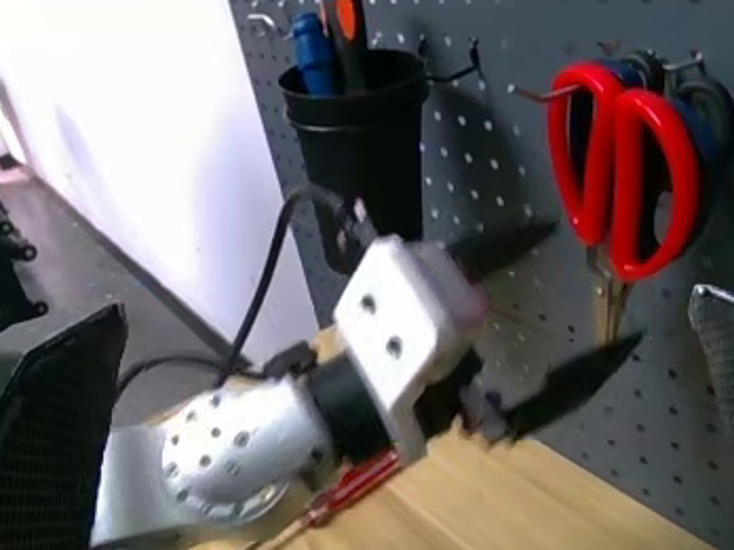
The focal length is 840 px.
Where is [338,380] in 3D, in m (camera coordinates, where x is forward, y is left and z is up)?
(0.352, 0.012, -0.044)

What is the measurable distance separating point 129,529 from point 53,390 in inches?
11.12

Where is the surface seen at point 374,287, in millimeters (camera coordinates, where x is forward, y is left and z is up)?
(327, -3, -5)

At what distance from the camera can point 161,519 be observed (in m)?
0.343

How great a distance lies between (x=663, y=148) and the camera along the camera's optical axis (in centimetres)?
33.3

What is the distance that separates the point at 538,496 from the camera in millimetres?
542

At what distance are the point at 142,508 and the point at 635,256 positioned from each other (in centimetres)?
23.3

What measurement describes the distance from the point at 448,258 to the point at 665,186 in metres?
0.097

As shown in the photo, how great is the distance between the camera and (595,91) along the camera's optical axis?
13.35 inches

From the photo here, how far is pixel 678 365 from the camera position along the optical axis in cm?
46.3

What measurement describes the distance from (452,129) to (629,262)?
0.654 feet

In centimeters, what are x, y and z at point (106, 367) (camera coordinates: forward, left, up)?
(9.4, 3.0, -1.1)

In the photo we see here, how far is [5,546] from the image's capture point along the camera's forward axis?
0.223 feet

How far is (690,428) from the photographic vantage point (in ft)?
1.546

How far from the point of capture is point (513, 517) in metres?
0.532

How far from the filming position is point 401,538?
1.767 feet

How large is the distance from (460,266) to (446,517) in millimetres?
259
